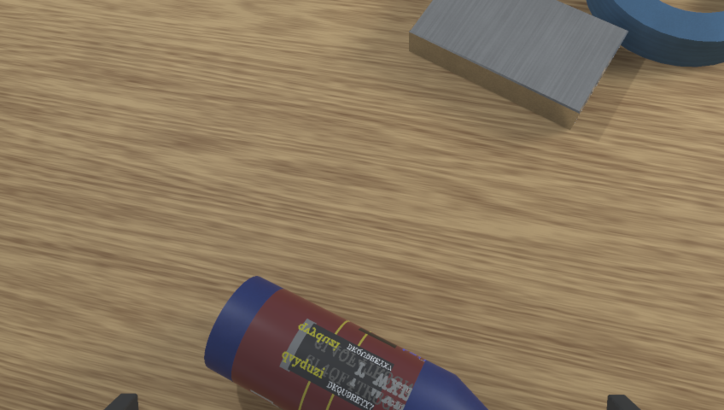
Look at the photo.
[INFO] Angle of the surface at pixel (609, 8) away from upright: 0°
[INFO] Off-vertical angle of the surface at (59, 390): 90°
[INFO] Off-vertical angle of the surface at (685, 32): 90°
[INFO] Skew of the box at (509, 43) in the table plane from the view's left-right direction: 33°
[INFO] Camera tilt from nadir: 21°
